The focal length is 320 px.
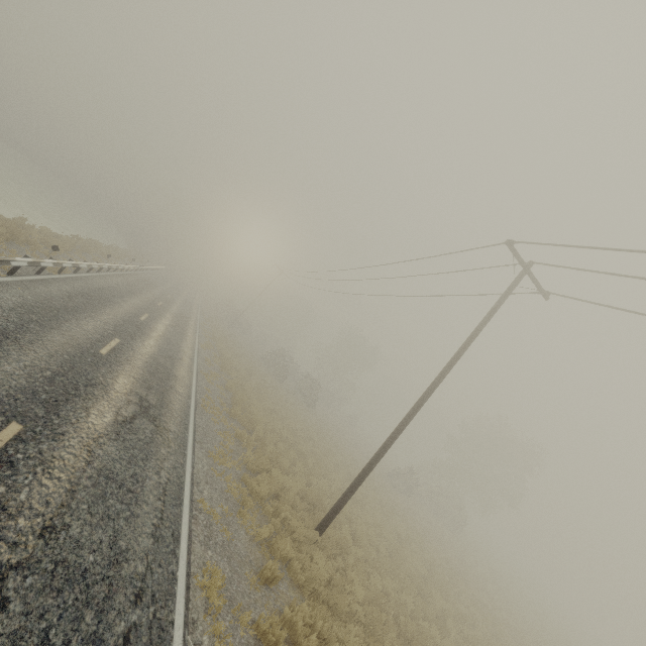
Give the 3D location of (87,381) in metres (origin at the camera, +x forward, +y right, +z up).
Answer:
(8.50, -6.20, -1.53)

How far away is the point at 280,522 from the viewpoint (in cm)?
951

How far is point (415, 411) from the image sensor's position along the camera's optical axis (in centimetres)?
1086

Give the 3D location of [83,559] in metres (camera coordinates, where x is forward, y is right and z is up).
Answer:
(4.59, -3.40, -3.36)

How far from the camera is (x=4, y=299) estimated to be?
920cm

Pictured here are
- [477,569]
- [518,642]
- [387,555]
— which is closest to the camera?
[387,555]

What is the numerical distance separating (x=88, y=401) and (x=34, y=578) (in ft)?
15.0

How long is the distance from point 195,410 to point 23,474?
7683mm

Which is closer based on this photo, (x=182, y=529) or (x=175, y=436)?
(x=182, y=529)

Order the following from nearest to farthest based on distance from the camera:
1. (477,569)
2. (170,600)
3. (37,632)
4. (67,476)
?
(37,632)
(170,600)
(67,476)
(477,569)

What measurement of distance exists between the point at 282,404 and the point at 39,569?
22.7 m

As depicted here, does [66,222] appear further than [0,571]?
Yes

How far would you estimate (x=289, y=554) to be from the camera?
8.43 meters

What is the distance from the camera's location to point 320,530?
33.7ft

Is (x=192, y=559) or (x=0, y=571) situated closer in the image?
(x=0, y=571)

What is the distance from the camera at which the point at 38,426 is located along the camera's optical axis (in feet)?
19.8

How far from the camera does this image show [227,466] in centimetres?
1073

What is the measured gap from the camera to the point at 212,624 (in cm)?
548

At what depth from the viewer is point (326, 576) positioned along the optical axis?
339 inches
